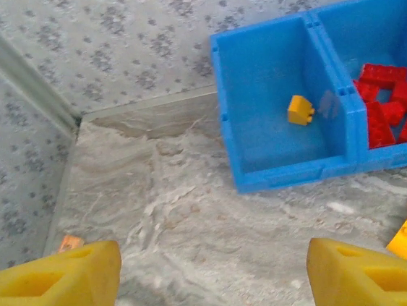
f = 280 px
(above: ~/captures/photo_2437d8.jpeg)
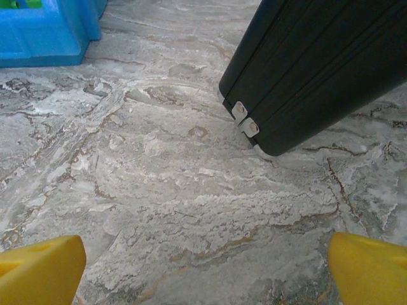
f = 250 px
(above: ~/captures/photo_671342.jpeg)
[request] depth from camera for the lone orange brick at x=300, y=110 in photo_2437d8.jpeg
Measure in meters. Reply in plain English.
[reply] About 0.431 meters from the camera.
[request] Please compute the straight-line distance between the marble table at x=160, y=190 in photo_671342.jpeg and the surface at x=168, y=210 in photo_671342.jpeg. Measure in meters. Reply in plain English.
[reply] My estimate is 0.015 meters.
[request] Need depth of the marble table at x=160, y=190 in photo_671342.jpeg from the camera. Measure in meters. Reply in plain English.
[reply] The depth is 0.163 meters.
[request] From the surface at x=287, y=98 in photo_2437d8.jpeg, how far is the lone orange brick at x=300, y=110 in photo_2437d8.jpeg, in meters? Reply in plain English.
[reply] Around 0.056 meters, point to point.
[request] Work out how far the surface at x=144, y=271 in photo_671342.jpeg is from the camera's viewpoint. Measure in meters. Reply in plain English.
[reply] Approximately 0.135 meters.
